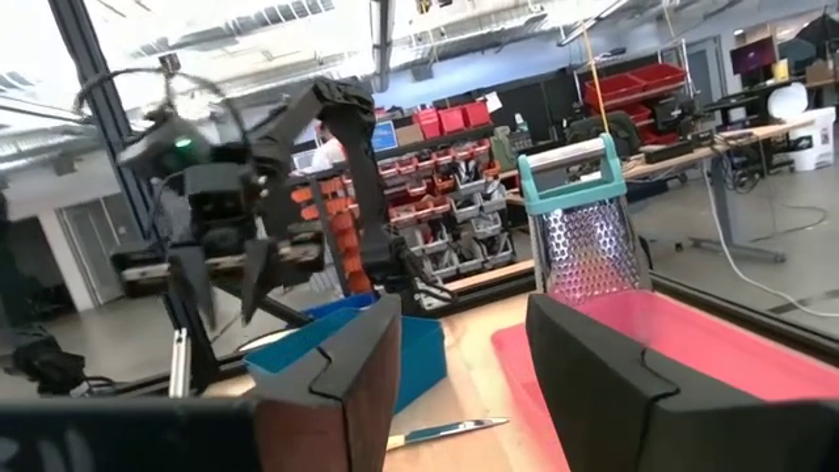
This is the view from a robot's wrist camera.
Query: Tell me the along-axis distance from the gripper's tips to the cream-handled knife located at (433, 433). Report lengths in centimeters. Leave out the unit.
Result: 23.6
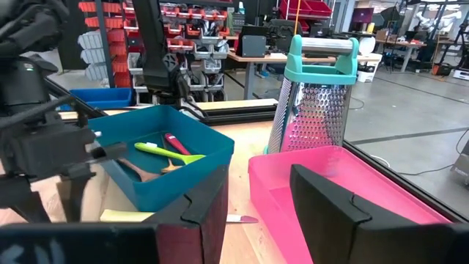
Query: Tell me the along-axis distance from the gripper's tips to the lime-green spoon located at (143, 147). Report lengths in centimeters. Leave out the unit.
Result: 34.0
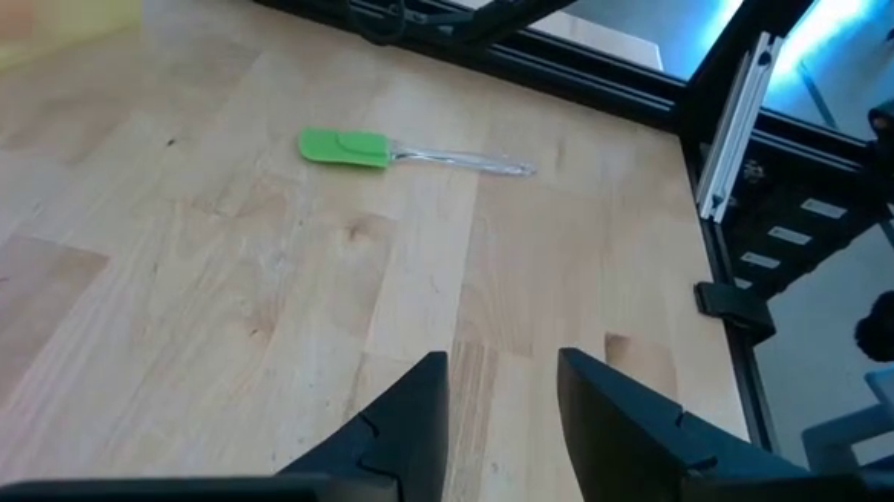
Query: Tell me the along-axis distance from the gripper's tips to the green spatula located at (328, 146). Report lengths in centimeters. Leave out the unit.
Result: 25.5
